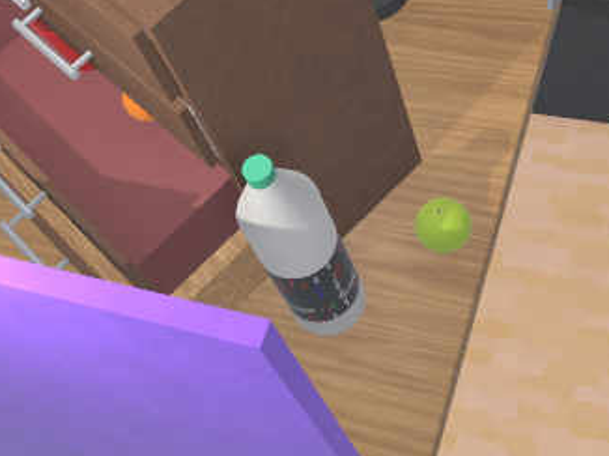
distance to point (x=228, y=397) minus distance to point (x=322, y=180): -0.43 m
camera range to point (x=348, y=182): 1.33 m
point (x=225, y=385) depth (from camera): 0.83 m
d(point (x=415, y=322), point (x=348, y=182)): 0.18 m
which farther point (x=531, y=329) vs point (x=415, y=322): Point (x=531, y=329)
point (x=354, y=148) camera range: 1.30 m
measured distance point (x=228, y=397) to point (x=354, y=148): 0.50 m
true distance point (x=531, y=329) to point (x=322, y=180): 0.97 m
